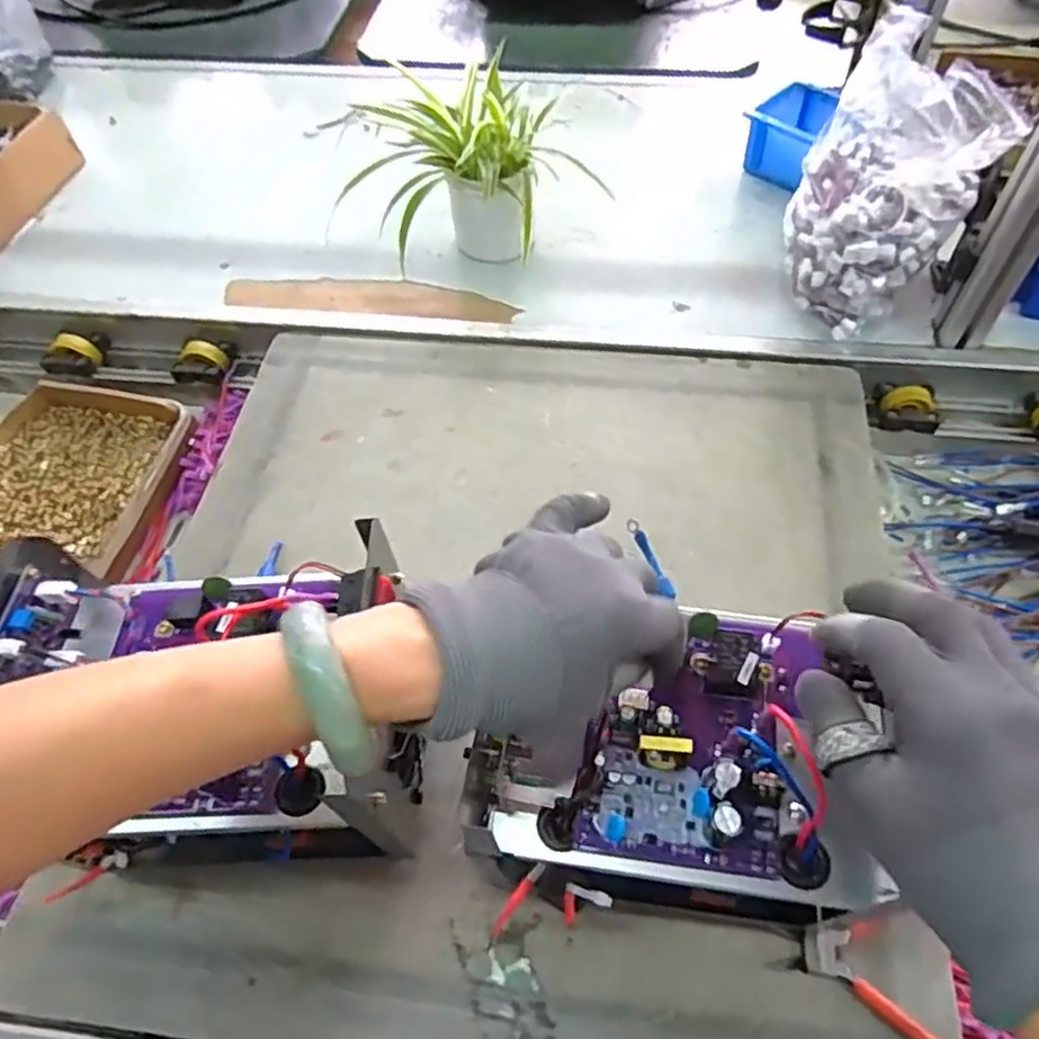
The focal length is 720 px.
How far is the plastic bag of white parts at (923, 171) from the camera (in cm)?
68.6
